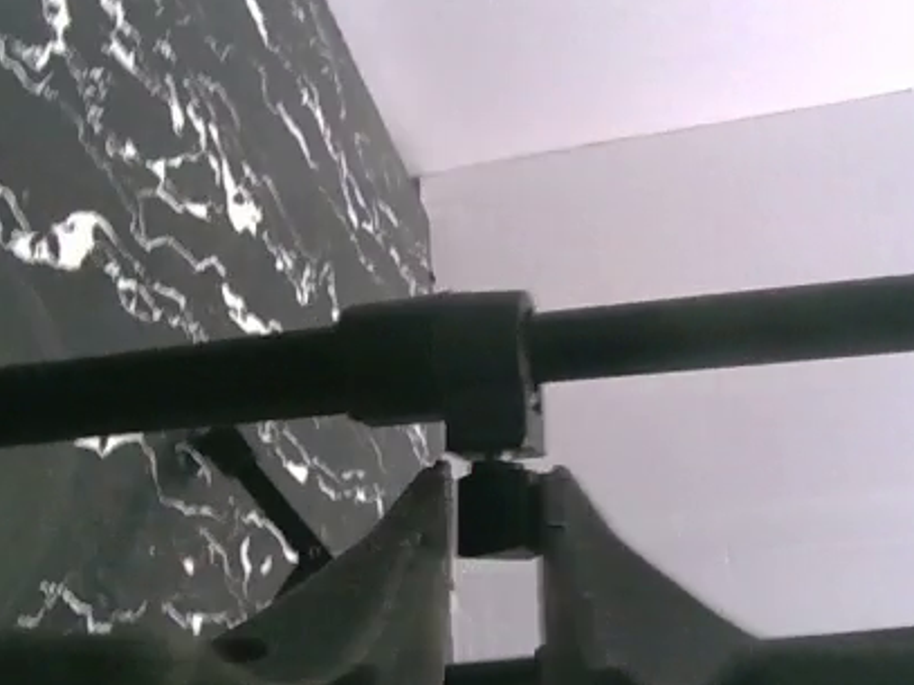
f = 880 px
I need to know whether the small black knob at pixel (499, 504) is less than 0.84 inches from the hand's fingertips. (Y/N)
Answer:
Y.
